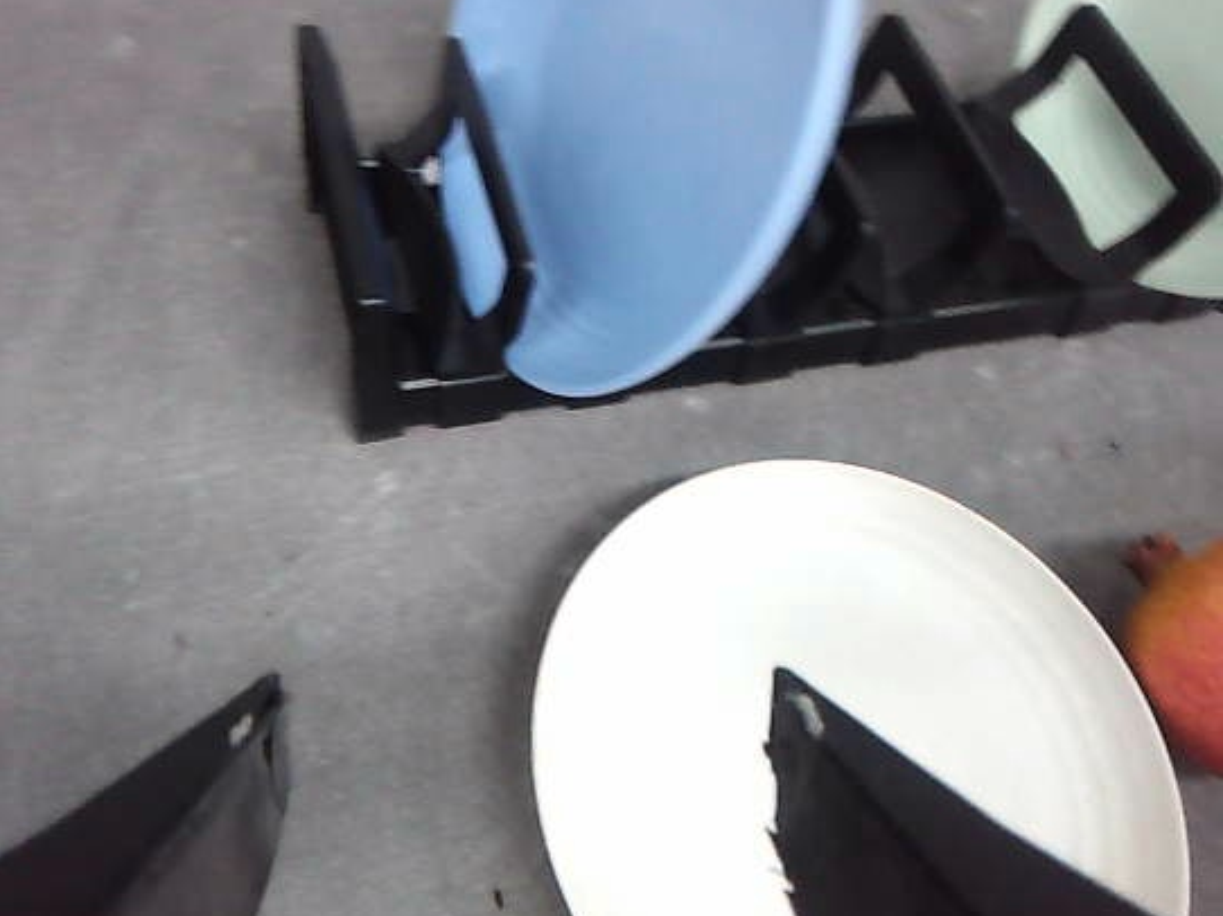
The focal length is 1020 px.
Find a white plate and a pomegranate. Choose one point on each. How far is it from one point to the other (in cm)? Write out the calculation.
White plate: pixel (860, 687), depth ≈ 34.9 cm
Pomegranate: pixel (1183, 644), depth ≈ 32.8 cm
Gap in the image plane ≈ 9.7 cm
Depth gap = 34.9 - 32.8 = 2.1 cm
Straight-line distance = √(gap in the image plane² + depth gap²) = √(9.7² + 2.1²) = 9.9 cm
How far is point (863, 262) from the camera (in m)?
0.40
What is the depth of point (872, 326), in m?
0.40
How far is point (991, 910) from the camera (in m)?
0.08
